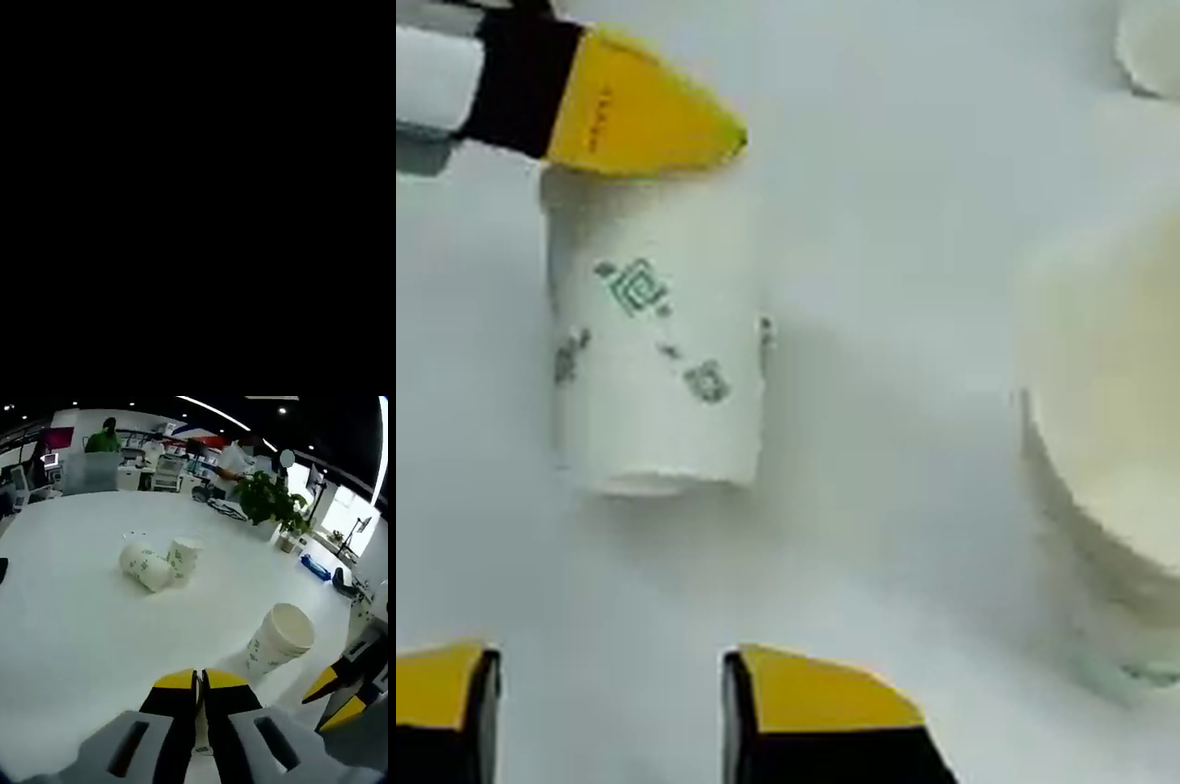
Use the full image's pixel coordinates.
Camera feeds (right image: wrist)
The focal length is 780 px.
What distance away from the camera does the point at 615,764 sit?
0.20 m

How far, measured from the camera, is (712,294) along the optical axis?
0.19 m

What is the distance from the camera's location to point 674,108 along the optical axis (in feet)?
0.57

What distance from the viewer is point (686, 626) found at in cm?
21.8

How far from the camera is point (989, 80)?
12.83 inches

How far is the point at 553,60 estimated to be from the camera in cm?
15.3

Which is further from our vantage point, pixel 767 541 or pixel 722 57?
pixel 722 57

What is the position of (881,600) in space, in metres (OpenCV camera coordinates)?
(0.027, 0.057, 0.208)

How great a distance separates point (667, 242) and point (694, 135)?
27mm

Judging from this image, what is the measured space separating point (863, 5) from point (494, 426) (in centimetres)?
30.1

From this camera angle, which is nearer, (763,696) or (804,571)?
(763,696)

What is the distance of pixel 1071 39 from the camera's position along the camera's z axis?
1.074 feet

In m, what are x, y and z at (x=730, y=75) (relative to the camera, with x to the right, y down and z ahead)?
(-0.026, -0.167, 0.389)

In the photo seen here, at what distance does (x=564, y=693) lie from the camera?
212 mm

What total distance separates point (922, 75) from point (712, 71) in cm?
12.3

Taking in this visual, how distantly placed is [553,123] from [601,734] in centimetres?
16.5

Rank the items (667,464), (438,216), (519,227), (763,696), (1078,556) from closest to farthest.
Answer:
1. (763,696)
2. (1078,556)
3. (667,464)
4. (519,227)
5. (438,216)
